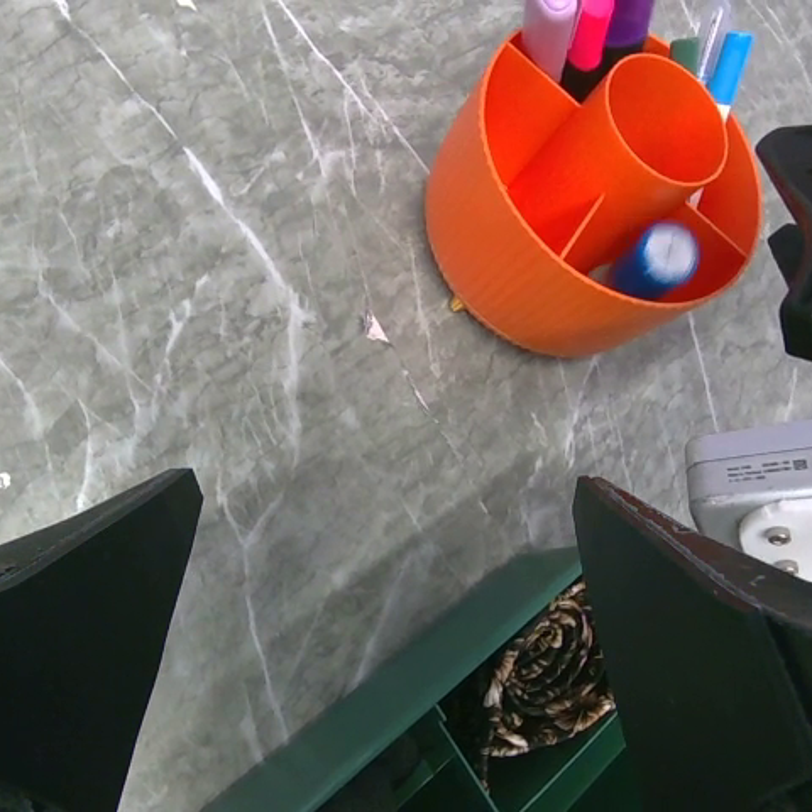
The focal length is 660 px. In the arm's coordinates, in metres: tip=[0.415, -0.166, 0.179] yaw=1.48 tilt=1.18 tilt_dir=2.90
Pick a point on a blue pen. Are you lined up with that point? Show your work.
Blue pen: pixel (662, 261)
Going straight down, the gripper lands at: (269, 540)
Error right in the picture ≈ 0.142 m
Error up in the picture ≈ 0.116 m
Picture right, in the arm's axes = (cos(yaw), sin(yaw)) = (cos(1.48), sin(1.48)) = (0.091, 0.996)
Picture up, in the arm's axes = (-sin(yaw), cos(yaw)) = (-0.996, 0.091)
Move = error right × picture right + error up × picture up = 0.142 × (0.091, 0.996) + 0.116 × (-0.996, 0.091) = (-0.103, 0.152) m
Target = tip + move = (0.415, -0.166) + (-0.103, 0.152) = (0.312, -0.014) m
Distance to move = √((-0.103)² + 0.152²) = 0.184 m
Lined up (within 0.02 m)? 0.184 ≥ 0.02, so no
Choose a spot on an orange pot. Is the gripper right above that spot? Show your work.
Orange pot: pixel (545, 185)
Going straight down, the gripper lands at: (269, 540)
Error right in the picture ≈ 0.105 m
Error up in the picture ≈ 0.162 m
Picture right, in the arm's axes = (cos(yaw), sin(yaw)) = (cos(1.48), sin(1.48)) = (0.091, 0.996)
Picture up, in the arm's axes = (-sin(yaw), cos(yaw)) = (-0.996, 0.091)
Move = error right × picture right + error up × picture up = 0.105 × (0.091, 0.996) + 0.162 × (-0.996, 0.091) = (-0.152, 0.119) m
Target = tip + move = (0.415, -0.166) + (-0.152, 0.119) = (0.263, -0.047) m
Distance to move = √((-0.152)² + 0.119²) = 0.193 m
Lined up (within 0.02 m)? 0.193 ≥ 0.02, so no
